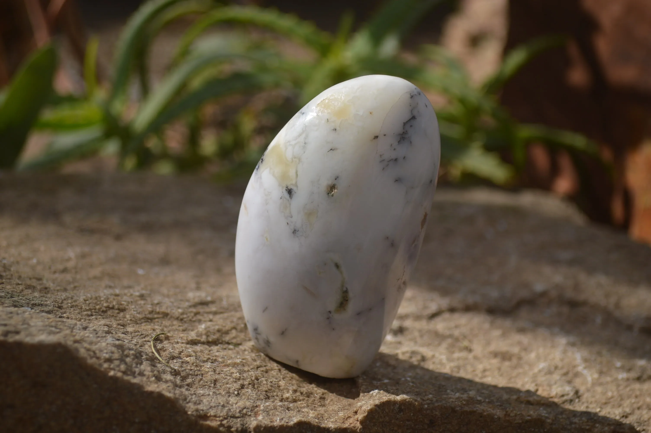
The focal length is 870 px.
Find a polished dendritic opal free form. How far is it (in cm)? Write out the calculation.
Position in the image: (336, 223)
Edges: (292, 364), (383, 77)
Span in the image = √((383 - 292)² + (364 - 77)²) = 301 px
Real span ≈ 10.0 cm
Distance from the camera = focal length · real span / span in the image = 870 · 10.0 / 301 = 28.9 cm
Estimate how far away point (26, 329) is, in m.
0.259
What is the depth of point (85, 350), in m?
0.261
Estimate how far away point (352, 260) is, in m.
0.287
